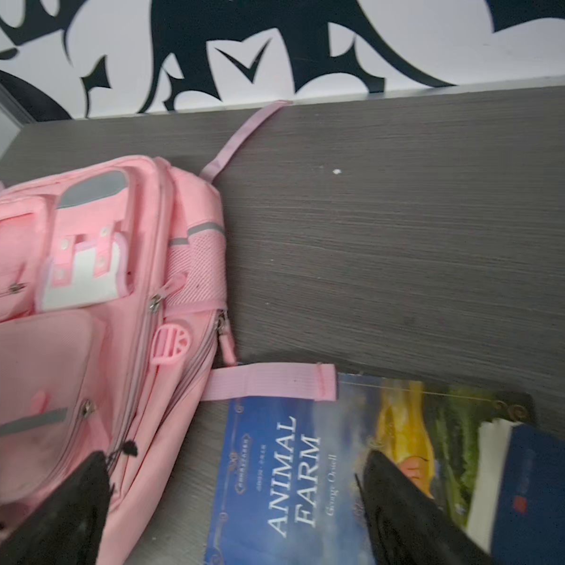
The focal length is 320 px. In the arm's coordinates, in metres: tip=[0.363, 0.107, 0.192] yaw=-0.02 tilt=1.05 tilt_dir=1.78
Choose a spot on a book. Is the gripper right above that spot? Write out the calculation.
Book: pixel (296, 448)
Spot straight below the gripper: (319, 480)
Gap right in the image ≈ -0.014 m
Gap up in the image ≈ 0.020 m
Image right, in the arm's axes = (cos(yaw), sin(yaw)) = (cos(-0.02), sin(-0.02)) = (1.000, -0.020)
Image up, in the arm's axes = (-sin(yaw), cos(yaw)) = (0.020, 1.000)
Move = gap right × image right + gap up × image up = -0.014 × (1.000, -0.020) + 0.020 × (0.020, 1.000) = (-0.014, 0.020) m
Target = tip + move = (0.363, 0.107) + (-0.014, 0.020) = (0.349, 0.127) m
Distance to move = √((-0.014)² + 0.020²) = 0.024 m
Lined up (within 0.02 m)? 0.024 ≥ 0.02, so no
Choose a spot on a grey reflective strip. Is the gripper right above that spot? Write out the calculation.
Grey reflective strip: pixel (208, 224)
Spot straight below the gripper: (319, 480)
Gap right in the image ≈ -0.070 m
Gap up in the image ≈ 0.198 m
Image right, in the arm's axes = (cos(yaw), sin(yaw)) = (cos(-0.02), sin(-0.02)) = (1.000, -0.020)
Image up, in the arm's axes = (-sin(yaw), cos(yaw)) = (0.020, 1.000)
Move = gap right × image right + gap up × image up = -0.070 × (1.000, -0.020) + 0.198 × (0.020, 1.000) = (-0.066, 0.199) m
Target = tip + move = (0.363, 0.107) + (-0.066, 0.199) = (0.297, 0.306) m
Distance to move = √((-0.066)² + 0.199²) = 0.210 m
Lined up (within 0.02 m)? 0.210 ≥ 0.02, so no
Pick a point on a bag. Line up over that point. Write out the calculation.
Bag: pixel (67, 363)
Spot straight below the gripper: (319, 480)
Gap right in the image ≈ -0.190 m
Gap up in the image ≈ 0.082 m
Image right, in the arm's axes = (cos(yaw), sin(yaw)) = (cos(-0.02), sin(-0.02)) = (1.000, -0.020)
Image up, in the arm's axes = (-sin(yaw), cos(yaw)) = (0.020, 1.000)
Move = gap right × image right + gap up × image up = -0.190 × (1.000, -0.020) + 0.082 × (0.020, 1.000) = (-0.188, 0.086) m
Target = tip + move = (0.363, 0.107) + (-0.188, 0.086) = (0.175, 0.193) m
Distance to move = √((-0.188)² + 0.086²) = 0.207 m
Lined up before moving (within 0.02 m)? 0.207 ≥ 0.02, so no
